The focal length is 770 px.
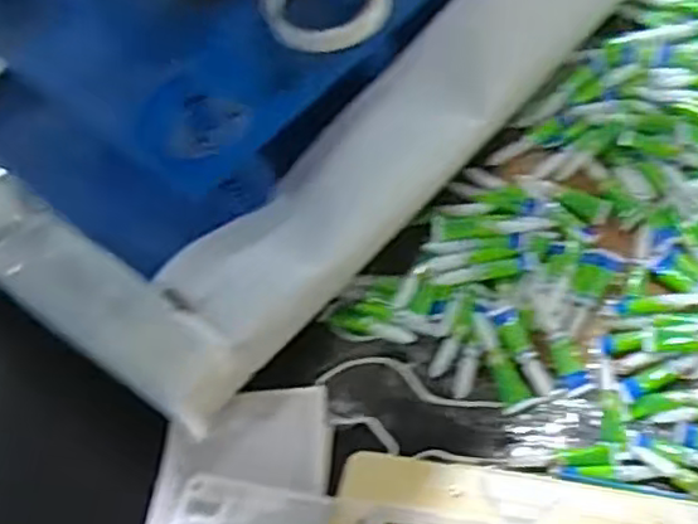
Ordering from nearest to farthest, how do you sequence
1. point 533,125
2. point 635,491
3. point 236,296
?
point 635,491 < point 236,296 < point 533,125

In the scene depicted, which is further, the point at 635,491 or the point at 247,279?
the point at 247,279

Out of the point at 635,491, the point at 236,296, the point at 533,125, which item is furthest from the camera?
the point at 533,125

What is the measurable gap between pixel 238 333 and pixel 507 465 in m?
0.209

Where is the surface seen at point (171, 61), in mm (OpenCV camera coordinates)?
(-114, -135, 591)

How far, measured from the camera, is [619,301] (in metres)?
0.562

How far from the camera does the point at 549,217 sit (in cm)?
63.0

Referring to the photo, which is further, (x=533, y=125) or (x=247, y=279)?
(x=533, y=125)

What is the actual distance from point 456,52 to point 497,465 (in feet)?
1.055

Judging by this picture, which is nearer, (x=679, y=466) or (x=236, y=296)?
(x=679, y=466)

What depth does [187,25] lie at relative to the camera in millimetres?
615

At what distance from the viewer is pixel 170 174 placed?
0.600m

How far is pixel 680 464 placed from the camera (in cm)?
50.0

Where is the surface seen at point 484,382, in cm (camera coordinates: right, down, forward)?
(10.4, 9.1, 57.4)

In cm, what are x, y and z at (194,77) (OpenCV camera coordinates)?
(-9.8, -12.3, 58.0)

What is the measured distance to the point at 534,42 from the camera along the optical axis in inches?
24.82

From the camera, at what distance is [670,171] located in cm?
61.0

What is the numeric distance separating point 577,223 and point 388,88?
184mm

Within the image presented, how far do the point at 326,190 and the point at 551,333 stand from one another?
0.202 meters

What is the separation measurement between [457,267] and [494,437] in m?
0.140

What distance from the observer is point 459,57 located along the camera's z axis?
623 mm

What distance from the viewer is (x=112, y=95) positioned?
0.624m

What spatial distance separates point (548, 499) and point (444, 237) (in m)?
0.233
